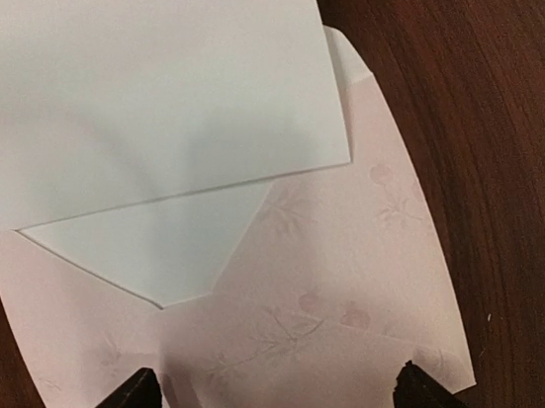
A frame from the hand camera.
Operator: Check whether the distance from the camera to the point at x=244, y=99 is below 200 millimetres.
Robot: yes
Operator: I need the actual distance from the point at x=144, y=62 to the point at x=303, y=208, not the on-screen one.
Robot: about 68 millimetres
Operator: In the actual world, the point at x=308, y=232 is how far from the point at x=320, y=76?
Robot: about 49 millimetres
